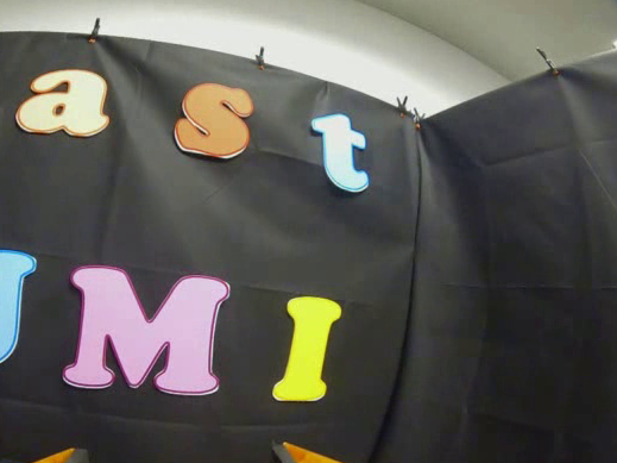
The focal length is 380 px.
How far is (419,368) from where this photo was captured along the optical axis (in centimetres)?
101.5

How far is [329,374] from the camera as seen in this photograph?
2.977 feet

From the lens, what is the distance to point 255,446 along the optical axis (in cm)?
77.7

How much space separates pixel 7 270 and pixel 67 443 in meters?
0.466

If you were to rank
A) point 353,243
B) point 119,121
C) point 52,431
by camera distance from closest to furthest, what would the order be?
point 52,431 < point 119,121 < point 353,243

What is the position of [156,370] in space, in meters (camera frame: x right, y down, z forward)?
(-0.313, 0.342, 0.719)

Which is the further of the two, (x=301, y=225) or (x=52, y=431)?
(x=301, y=225)

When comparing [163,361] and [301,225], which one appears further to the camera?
[301,225]

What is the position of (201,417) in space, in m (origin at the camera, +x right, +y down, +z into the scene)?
(-0.215, 0.474, 0.736)

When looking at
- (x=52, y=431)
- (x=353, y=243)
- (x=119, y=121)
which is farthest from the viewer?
(x=353, y=243)

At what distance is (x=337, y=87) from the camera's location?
1.143 metres

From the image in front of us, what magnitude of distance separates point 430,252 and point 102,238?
907 mm

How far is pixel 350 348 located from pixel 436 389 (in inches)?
12.81

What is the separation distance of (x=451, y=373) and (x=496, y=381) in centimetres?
15.0

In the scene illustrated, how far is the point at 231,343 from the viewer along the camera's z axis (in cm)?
80.5

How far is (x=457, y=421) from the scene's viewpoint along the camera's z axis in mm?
915

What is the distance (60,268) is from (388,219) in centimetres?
86.7

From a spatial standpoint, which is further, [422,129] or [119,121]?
[422,129]

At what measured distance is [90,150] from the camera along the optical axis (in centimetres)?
75.0

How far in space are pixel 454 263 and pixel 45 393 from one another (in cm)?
114.8

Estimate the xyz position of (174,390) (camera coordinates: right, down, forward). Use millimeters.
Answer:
(-273, 395, 721)

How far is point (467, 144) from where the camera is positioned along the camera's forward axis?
3.824 feet

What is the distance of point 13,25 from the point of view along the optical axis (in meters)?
0.772
